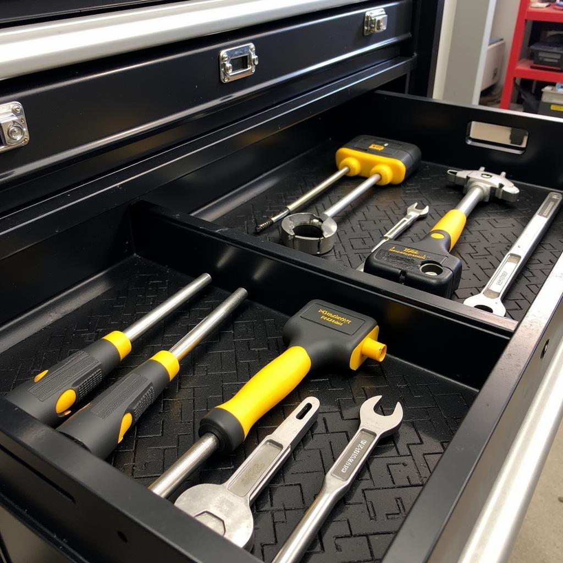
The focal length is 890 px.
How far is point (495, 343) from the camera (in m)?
0.807
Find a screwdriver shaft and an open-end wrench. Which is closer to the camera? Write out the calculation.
Screwdriver shaft: pixel (304, 198), depth ≈ 116.0 cm
Open-end wrench: pixel (248, 480), depth ≈ 74.1 cm
Comparison: 74.1 < 116.0
Closer to the camera: open-end wrench
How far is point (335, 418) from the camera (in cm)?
83.1
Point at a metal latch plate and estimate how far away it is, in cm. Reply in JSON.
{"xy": [237, 62], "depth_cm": 101.2}
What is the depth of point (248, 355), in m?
0.903
